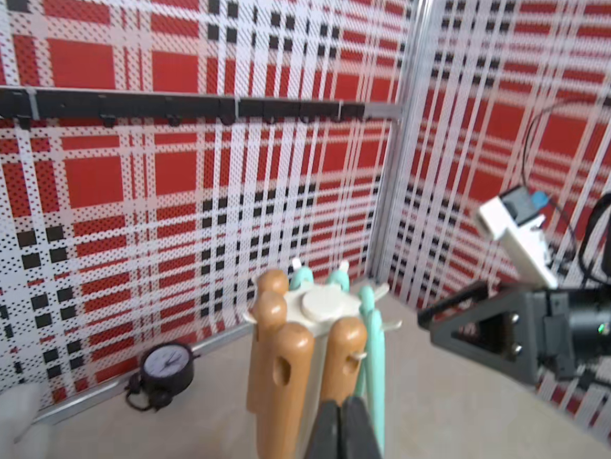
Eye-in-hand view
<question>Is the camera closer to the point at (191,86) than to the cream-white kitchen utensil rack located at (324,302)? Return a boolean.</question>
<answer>False</answer>
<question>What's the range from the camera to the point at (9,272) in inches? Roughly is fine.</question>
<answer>Approximately 21 inches</answer>
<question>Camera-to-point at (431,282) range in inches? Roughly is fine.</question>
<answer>Approximately 37 inches</answer>
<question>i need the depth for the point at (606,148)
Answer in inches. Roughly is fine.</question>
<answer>Approximately 23 inches</answer>
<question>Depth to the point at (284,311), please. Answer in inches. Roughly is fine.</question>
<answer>Approximately 8 inches</answer>
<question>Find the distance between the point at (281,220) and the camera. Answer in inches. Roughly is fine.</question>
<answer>Approximately 32 inches</answer>
